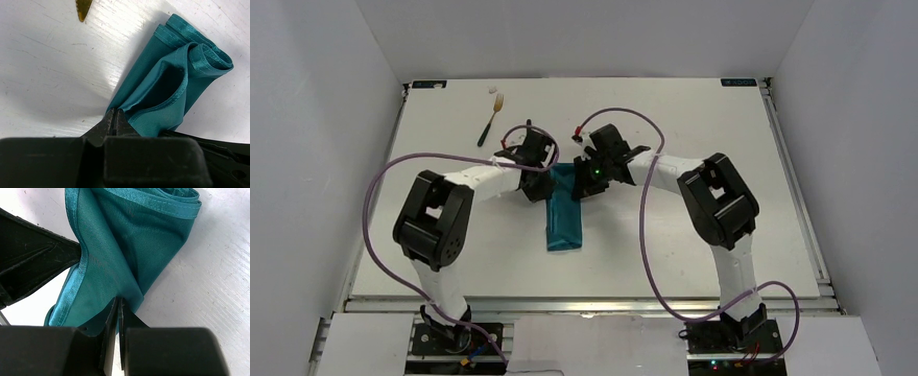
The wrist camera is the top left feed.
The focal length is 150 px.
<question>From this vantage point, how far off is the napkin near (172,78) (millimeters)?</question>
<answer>137 millimeters</answer>
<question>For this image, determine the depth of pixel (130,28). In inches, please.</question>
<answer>4.7 inches</answer>
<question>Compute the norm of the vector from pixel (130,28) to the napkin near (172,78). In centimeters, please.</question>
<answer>5.6 centimeters</answer>
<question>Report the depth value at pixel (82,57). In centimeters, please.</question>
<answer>12.0 centimeters</answer>
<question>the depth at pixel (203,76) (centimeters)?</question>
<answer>13.8 centimeters</answer>
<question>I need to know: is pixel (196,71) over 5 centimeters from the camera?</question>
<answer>Yes</answer>
